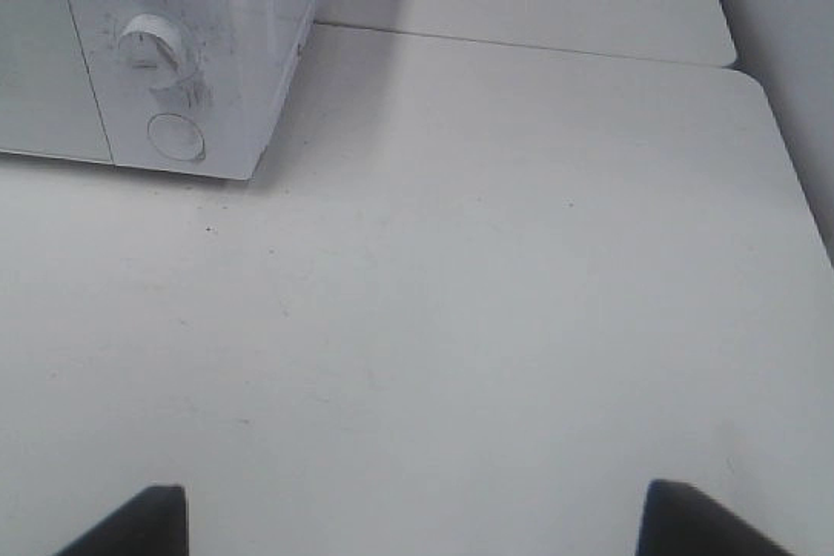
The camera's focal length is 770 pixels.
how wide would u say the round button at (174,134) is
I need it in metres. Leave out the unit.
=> 0.035
